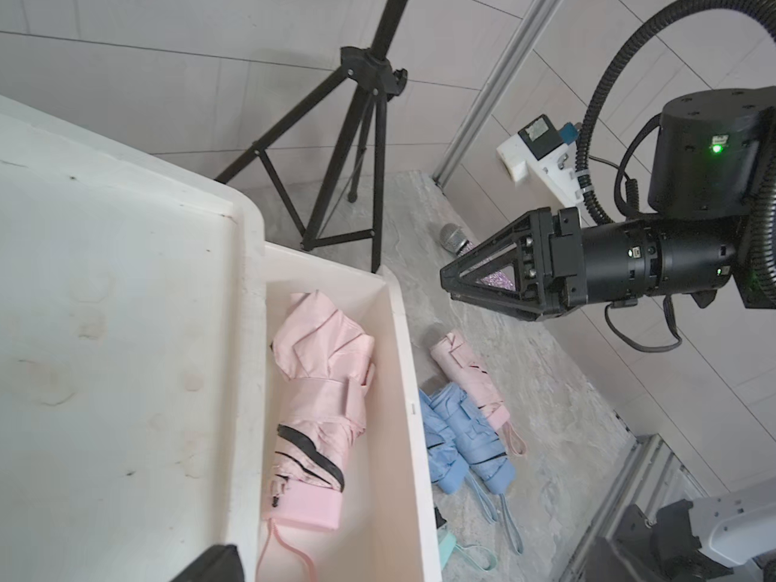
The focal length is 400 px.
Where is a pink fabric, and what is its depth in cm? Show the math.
Position in the image: (451, 352)
Edges: (442, 339), (526, 449)
Span in pixels = √((526 − 442)² + (449 − 339)²) = 138 px
Real span ≈ 21.6 cm
Depth = focal length × real span ÷ span in pixels = 400 × 21.6 ÷ 138 = 62.6 cm
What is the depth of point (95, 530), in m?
0.17
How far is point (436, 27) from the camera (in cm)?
63.5
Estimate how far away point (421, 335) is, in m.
0.66
